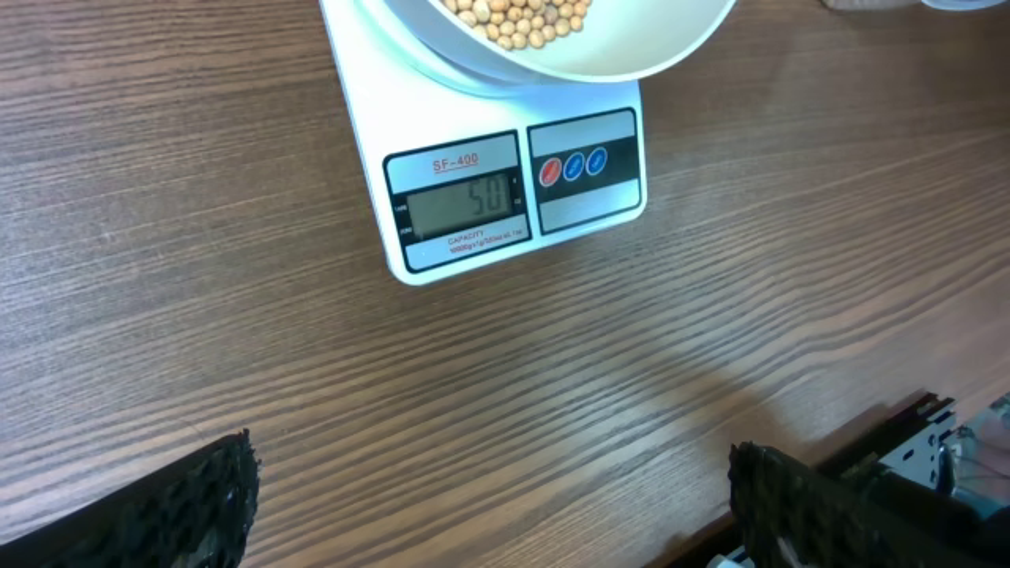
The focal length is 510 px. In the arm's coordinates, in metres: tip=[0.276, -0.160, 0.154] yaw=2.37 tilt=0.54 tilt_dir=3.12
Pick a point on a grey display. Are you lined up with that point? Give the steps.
Grey display: at (450, 207)
Where the gripper would land: (364, 321)
Offset right in the picture ≈ 0.038 m
Offset up in the picture ≈ 0.055 m
Picture right, in the arm's axes = (cos(yaw), sin(yaw)) = (cos(2.37), sin(2.37)) = (-0.717, 0.697)
Picture up, in the arm's axes = (-sin(yaw), cos(yaw)) = (-0.697, -0.717)
Move = offset right × picture right + offset up × picture up = 0.038 × (-0.717, 0.697) + 0.055 × (-0.697, -0.717) = (-0.066, -0.013) m
New position = tip + move = (0.276, -0.160) + (-0.066, -0.013) = (0.210, -0.173) m
Distance to move = √((-0.066)² + (-0.013)²) = 0.067 m
Lined up (within 0.02 m)? 0.067 ≥ 0.02, so no
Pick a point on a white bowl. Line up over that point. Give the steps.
White bowl: at (639, 33)
Where the gripper would land: (364, 321)
Offset right in the picture ≈ 0.104 m
Offset up in the picture ≈ 0.127 m
Picture right, in the arm's axes = (cos(yaw), sin(yaw)) = (cos(2.37), sin(2.37)) = (-0.717, 0.697)
Picture up, in the arm's axes = (-sin(yaw), cos(yaw)) = (-0.697, -0.717)
Move = offset right × picture right + offset up × picture up = 0.104 × (-0.717, 0.697) + 0.127 × (-0.697, -0.717) = (-0.163, -0.019) m
New position = tip + move = (0.276, -0.160) + (-0.163, -0.019) = (0.113, -0.179) m
Distance to move = √((-0.163)² + (-0.019)²) = 0.164 m
Lined up to begin with (within 0.02 m)? 0.164 ≥ 0.02, so no
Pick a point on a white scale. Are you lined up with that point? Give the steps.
White scale: at (502, 163)
Where the gripper would land: (364, 321)
Offset right in the picture ≈ 0.063 m
Offset up in the picture ≈ 0.077 m
Picture right, in the arm's axes = (cos(yaw), sin(yaw)) = (cos(2.37), sin(2.37)) = (-0.717, 0.697)
Picture up, in the arm's axes = (-sin(yaw), cos(yaw)) = (-0.697, -0.717)
Move = offset right × picture right + offset up × picture up = 0.063 × (-0.717, 0.697) + 0.077 × (-0.697, -0.717) = (-0.099, -0.011) m
New position = tip + move = (0.276, -0.160) + (-0.099, -0.011) = (0.177, -0.171) m
Distance to move = √((-0.099)² + (-0.011)²) = 0.100 m
Lined up (within 0.02 m)? 0.100 ≥ 0.02, so no
